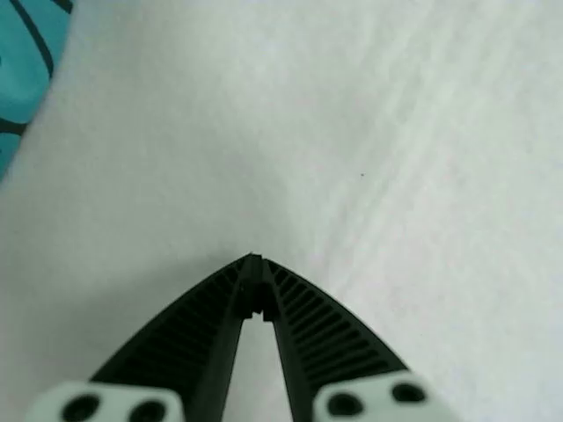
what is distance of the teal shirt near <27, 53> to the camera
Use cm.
Roughly 11.7 centimetres

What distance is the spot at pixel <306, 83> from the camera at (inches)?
Roughly 5.0 inches

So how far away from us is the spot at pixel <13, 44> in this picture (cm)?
Roughly 11.4 centimetres

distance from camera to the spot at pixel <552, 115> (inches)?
Roughly 4.7 inches

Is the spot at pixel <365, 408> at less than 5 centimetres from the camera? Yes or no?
No

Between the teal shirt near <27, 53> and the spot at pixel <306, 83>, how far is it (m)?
Roughly 0.084 metres

